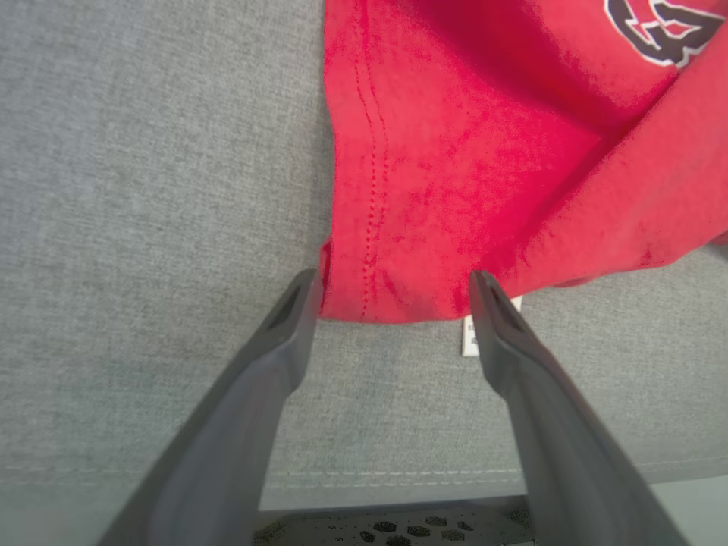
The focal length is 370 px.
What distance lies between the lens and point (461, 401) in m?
0.14

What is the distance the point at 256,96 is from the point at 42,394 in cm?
10.5

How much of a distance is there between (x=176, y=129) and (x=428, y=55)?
92 millimetres

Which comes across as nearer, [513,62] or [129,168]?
[129,168]

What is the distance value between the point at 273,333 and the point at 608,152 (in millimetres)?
140

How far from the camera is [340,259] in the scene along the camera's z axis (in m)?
0.12

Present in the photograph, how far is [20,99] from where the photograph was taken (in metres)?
0.10

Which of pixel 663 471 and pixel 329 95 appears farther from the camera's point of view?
pixel 663 471

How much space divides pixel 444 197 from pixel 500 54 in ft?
0.20

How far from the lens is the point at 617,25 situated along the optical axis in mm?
132

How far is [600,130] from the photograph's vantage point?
0.478ft

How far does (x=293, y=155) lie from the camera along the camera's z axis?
0.12 m

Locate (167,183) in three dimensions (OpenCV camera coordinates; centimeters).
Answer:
(-5.7, -2.6, 11.0)

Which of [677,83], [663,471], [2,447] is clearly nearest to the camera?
[2,447]

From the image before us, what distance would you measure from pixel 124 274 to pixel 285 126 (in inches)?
2.58

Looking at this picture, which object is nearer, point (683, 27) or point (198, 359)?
point (198, 359)

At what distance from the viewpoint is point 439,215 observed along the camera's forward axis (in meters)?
0.13

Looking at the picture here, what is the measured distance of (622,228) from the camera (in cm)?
13.5

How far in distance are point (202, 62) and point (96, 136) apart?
0.04m

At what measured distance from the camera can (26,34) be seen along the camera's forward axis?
0.331 feet

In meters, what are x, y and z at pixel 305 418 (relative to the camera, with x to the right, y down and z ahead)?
(-0.019, 0.047, 0.123)

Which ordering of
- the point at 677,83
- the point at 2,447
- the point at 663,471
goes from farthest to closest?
the point at 663,471 > the point at 677,83 > the point at 2,447

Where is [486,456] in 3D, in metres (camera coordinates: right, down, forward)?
(0.048, 0.072, 0.144)
